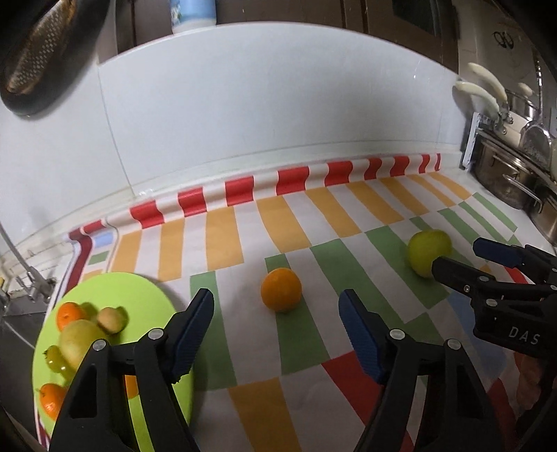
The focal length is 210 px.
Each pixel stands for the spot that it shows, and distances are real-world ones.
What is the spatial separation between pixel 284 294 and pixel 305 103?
0.245 m

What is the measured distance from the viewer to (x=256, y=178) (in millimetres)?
274

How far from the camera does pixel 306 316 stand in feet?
0.542

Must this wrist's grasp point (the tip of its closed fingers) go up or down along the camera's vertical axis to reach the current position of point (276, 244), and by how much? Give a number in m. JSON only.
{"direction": "up", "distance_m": 0.026}

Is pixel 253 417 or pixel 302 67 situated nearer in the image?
pixel 253 417

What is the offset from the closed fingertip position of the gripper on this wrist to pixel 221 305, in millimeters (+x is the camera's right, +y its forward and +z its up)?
(-48, 47, -26)

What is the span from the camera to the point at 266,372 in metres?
0.131

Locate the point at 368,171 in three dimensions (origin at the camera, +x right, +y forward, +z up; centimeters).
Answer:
(15.0, 31.6, 10.6)

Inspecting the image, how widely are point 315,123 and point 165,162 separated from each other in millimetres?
215

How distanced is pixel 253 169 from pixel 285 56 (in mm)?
164

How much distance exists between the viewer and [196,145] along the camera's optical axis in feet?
0.809

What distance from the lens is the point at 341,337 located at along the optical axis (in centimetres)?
14.8

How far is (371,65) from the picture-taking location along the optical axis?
22.1 cm

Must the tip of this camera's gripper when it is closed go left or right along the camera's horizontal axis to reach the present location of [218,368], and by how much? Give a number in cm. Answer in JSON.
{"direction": "left", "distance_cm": 4.3}

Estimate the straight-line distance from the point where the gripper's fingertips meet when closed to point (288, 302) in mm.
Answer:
34

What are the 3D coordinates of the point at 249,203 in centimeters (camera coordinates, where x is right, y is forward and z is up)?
(-3.8, 29.2, 4.6)

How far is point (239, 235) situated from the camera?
0.801 feet

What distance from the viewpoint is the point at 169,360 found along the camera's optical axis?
6.2 centimetres

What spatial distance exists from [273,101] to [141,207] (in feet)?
0.733

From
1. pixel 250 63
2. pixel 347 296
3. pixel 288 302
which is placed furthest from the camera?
pixel 250 63

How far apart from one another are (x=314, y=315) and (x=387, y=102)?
343 millimetres

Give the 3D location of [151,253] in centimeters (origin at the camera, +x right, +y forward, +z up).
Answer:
(-15.3, 23.1, -2.1)

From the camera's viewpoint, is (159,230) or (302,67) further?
(159,230)

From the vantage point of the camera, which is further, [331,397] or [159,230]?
[159,230]

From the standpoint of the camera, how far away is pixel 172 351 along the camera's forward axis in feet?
0.214

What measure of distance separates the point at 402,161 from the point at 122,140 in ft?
1.452

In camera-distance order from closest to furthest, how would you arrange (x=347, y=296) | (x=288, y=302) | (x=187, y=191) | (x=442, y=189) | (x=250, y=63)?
(x=347, y=296) < (x=288, y=302) < (x=250, y=63) < (x=187, y=191) < (x=442, y=189)
